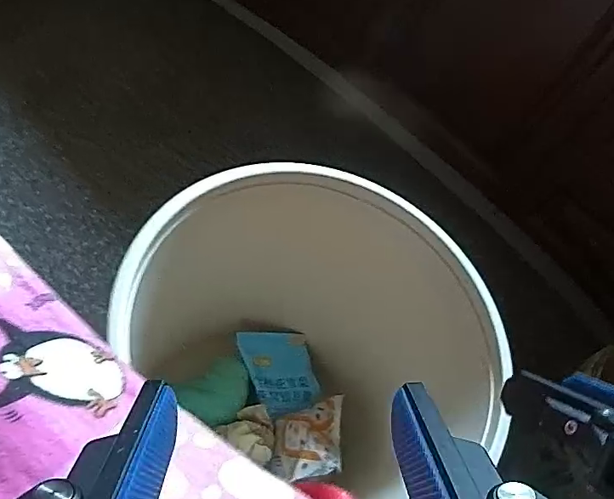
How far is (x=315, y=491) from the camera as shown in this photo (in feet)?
0.627

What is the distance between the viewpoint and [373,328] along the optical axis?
0.479 m

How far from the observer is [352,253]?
43.6cm

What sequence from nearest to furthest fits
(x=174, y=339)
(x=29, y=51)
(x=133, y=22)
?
1. (x=174, y=339)
2. (x=29, y=51)
3. (x=133, y=22)

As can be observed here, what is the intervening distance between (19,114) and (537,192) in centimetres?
102.5

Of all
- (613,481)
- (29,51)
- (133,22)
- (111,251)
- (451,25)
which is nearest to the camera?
(613,481)

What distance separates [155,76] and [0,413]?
3.333ft

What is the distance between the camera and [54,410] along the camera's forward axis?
0.519 ft

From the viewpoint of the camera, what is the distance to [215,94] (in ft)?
3.472

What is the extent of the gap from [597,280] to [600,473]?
97.4cm

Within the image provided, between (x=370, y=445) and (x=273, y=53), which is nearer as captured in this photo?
(x=370, y=445)

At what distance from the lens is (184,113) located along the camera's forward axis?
3.315 ft

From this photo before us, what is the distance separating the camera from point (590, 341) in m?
0.992

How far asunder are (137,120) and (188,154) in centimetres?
13.3

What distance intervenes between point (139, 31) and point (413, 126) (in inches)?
25.93

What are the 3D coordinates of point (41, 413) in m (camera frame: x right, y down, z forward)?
(-0.090, 0.055, 0.155)

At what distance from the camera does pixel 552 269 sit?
3.346 feet

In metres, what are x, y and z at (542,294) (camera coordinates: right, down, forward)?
(0.490, 0.089, 1.016)

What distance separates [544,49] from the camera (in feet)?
2.597

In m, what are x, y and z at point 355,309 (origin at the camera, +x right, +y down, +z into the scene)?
(0.045, 0.054, 0.481)

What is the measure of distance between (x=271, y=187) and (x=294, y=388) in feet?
0.756

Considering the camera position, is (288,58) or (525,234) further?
(288,58)
